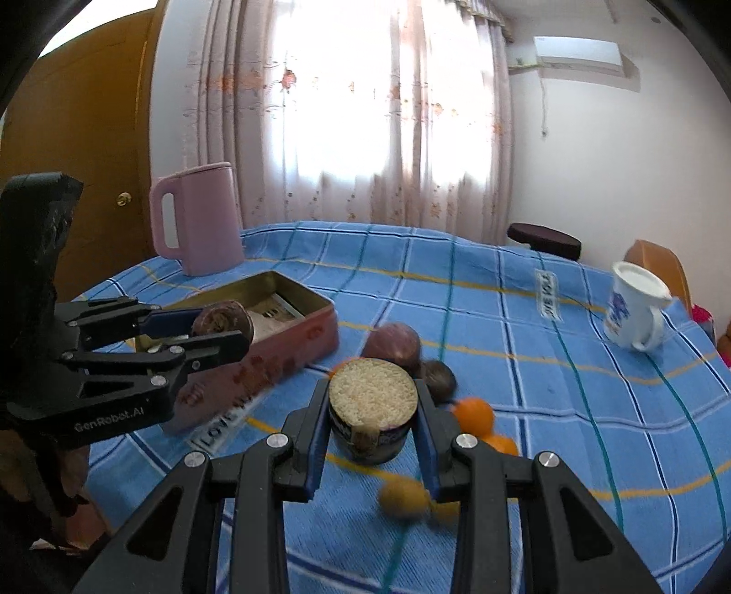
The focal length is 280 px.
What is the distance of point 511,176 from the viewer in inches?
79.31

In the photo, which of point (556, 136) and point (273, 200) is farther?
point (556, 136)

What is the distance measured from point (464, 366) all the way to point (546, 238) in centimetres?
187.6

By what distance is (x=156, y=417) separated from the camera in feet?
0.267

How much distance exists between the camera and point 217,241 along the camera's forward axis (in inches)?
18.36

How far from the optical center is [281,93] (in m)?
0.870

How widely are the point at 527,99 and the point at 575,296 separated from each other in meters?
2.494

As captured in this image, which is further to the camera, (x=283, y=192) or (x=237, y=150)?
(x=283, y=192)

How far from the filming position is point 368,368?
0.347 feet

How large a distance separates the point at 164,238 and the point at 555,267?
684 mm

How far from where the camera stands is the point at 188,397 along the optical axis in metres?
0.178

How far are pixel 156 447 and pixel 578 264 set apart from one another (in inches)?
23.29

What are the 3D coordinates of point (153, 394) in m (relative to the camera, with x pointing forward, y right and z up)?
(0.080, -0.081, -0.030)

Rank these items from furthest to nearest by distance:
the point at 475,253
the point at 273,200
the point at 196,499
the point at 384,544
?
the point at 273,200, the point at 475,253, the point at 384,544, the point at 196,499

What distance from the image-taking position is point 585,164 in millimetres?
1515

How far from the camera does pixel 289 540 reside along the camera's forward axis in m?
0.115

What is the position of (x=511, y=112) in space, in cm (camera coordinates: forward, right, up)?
(167.8, 120.5, 170.5)

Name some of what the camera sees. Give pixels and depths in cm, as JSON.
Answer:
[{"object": "short cut cylinder", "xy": [372, 409], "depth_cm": 9.2}]
